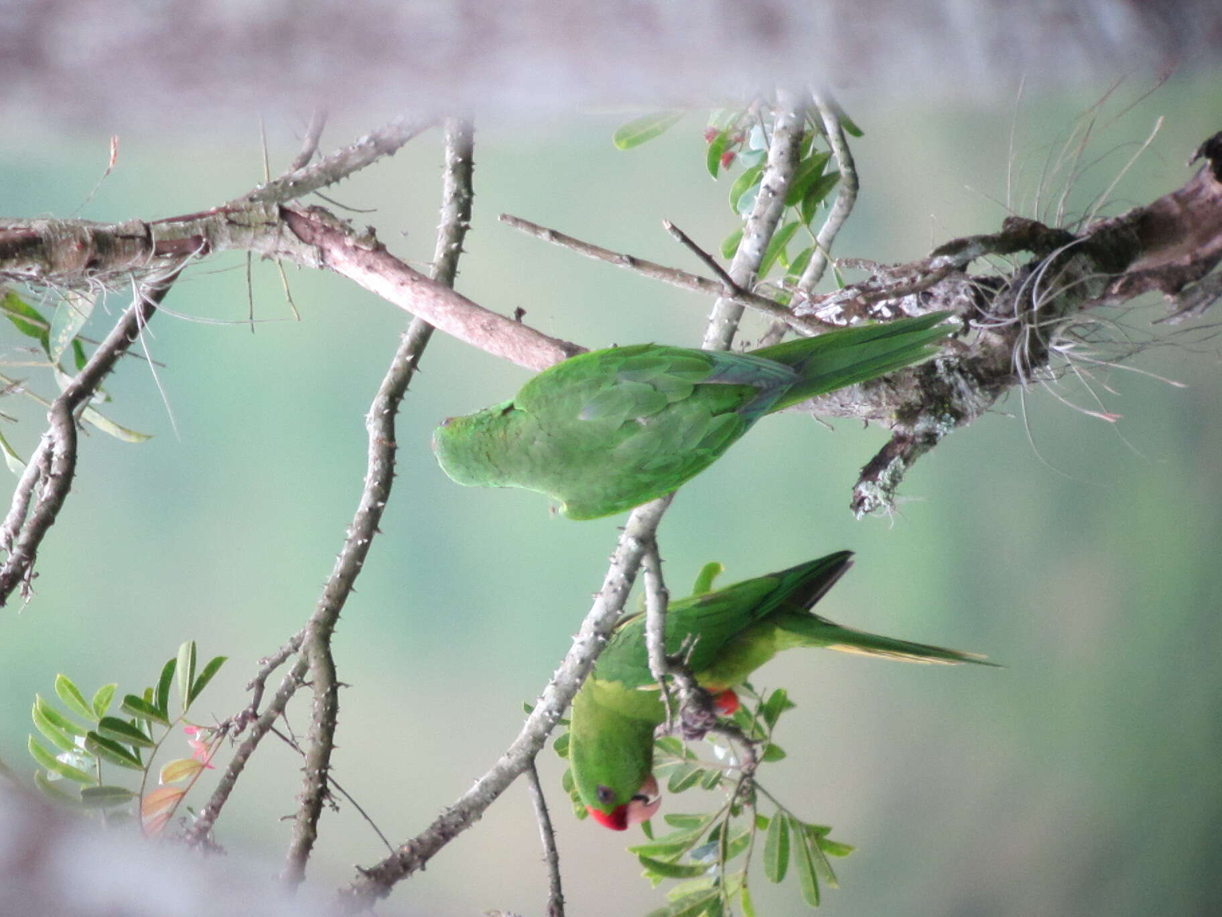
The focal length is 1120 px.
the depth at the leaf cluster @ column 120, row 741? 0.664 m.
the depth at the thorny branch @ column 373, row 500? 0.704 m.
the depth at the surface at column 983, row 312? 0.612 m.
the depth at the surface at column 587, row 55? 0.241 m.
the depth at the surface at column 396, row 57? 0.241 m.
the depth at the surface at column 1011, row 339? 0.611 m.
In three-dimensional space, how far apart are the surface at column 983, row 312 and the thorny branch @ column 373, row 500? 0.379 m.
